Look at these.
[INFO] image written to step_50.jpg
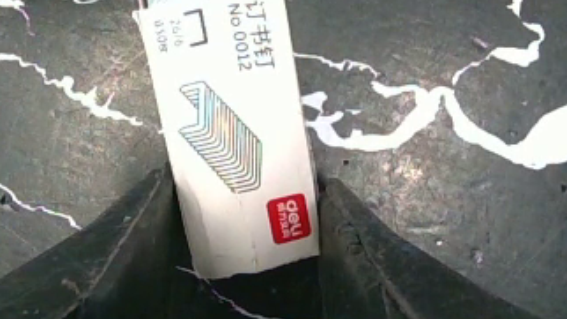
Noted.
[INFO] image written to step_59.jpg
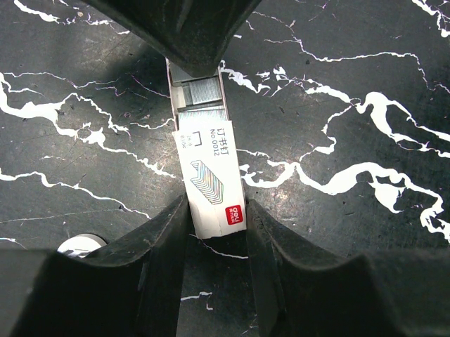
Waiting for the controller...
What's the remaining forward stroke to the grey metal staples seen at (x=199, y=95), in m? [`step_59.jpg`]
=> 0.041
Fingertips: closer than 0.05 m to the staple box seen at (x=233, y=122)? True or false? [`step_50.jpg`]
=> true
